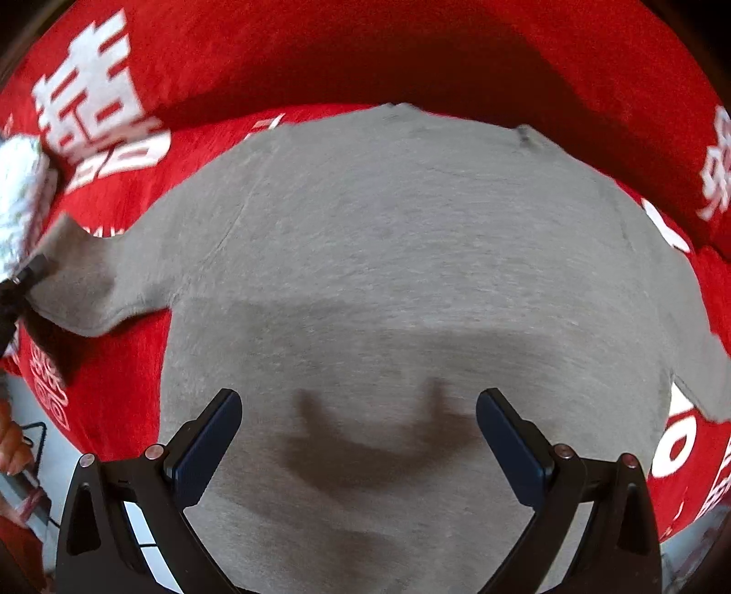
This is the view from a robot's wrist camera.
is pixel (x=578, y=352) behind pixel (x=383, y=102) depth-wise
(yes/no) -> No.
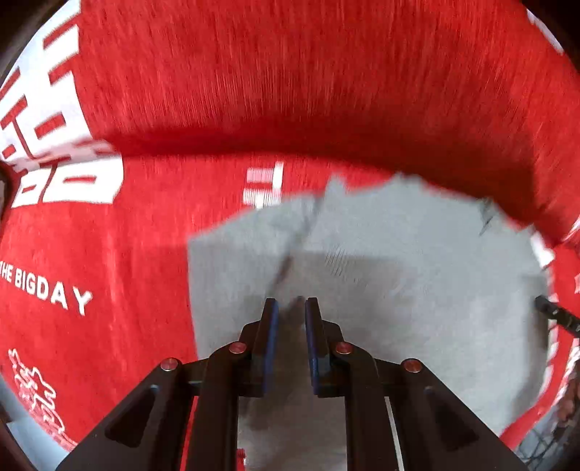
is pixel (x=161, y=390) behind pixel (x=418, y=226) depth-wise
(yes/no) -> No.
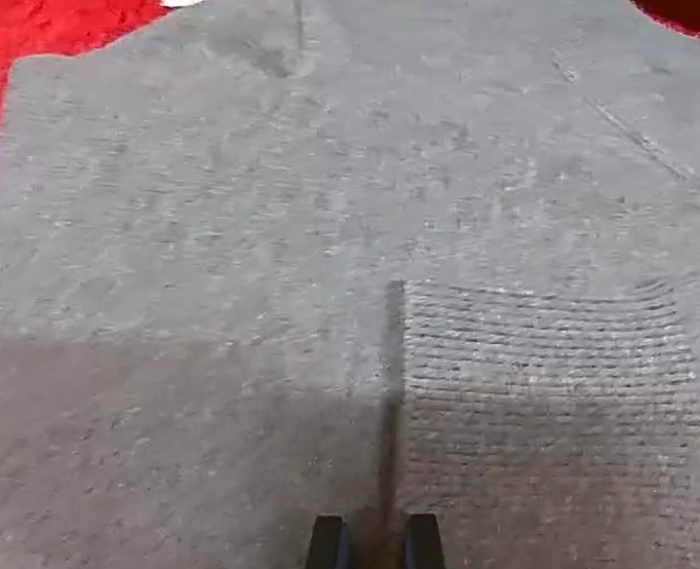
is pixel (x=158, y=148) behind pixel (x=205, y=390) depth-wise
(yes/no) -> Yes.
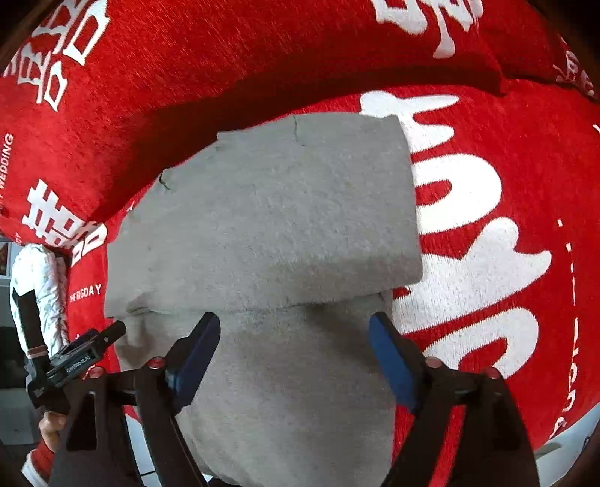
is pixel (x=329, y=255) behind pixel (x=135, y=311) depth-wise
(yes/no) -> No.
